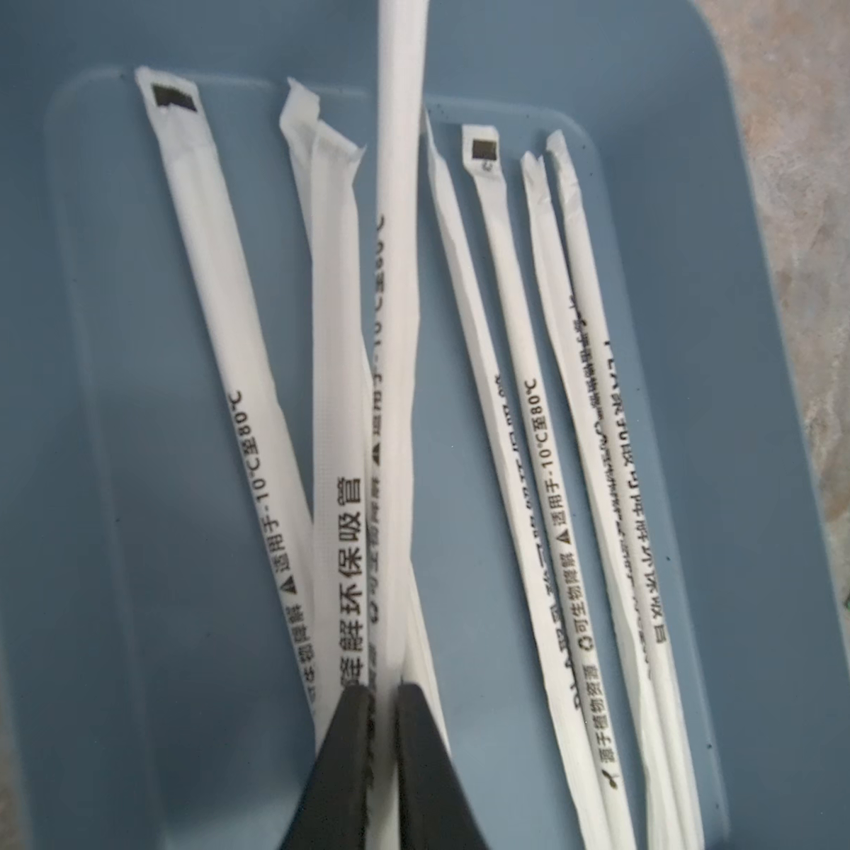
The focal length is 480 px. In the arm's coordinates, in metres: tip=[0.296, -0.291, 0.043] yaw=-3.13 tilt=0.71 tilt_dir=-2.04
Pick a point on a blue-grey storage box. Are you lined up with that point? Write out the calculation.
Blue-grey storage box: pixel (156, 698)
Going straight down, the gripper lands at: (371, 684)
Offset right in the picture ≈ -0.043 m
Offset up in the picture ≈ -0.002 m
Picture right, in the arm's axes = (cos(yaw), sin(yaw)) = (cos(-3.13), sin(-3.13)) = (-1.000, -0.012)
Picture up, in the arm's axes = (-sin(yaw), cos(yaw)) = (0.012, -1.000)
Move = offset right * picture right + offset up * picture up = -0.043 * (-1.000, -0.012) + (-0.002) * (0.012, -1.000) = (0.043, 0.003) m
New position = tip + move = (0.296, -0.291) + (0.043, 0.003) = (0.339, -0.288) m
Distance to move = sqrt(0.043^2 + 0.003^2) = 0.043 m
Lined up (within 0.02 m)? 0.043 >= 0.02, so no
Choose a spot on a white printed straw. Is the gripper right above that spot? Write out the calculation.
White printed straw: pixel (543, 612)
Going straight down, the gripper lands at: (371, 684)
Offset right in the picture ≈ 0.050 m
Offset up in the picture ≈ 0.009 m
Picture right, in the arm's axes = (cos(yaw), sin(yaw)) = (cos(-3.13), sin(-3.13)) = (-1.000, -0.012)
Picture up, in the arm's axes = (-sin(yaw), cos(yaw)) = (0.012, -1.000)
Move = offset right * picture right + offset up * picture up = 0.050 * (-1.000, -0.012) + 0.009 * (0.012, -1.000) = (-0.050, -0.010) m
New position = tip + move = (0.296, -0.291) + (-0.050, -0.010) = (0.246, -0.301) m
Distance to move = sqrt((-0.050)^2 + (-0.010)^2) = 0.051 m
Lined up (within 0.02 m)? 0.051 >= 0.02, so no
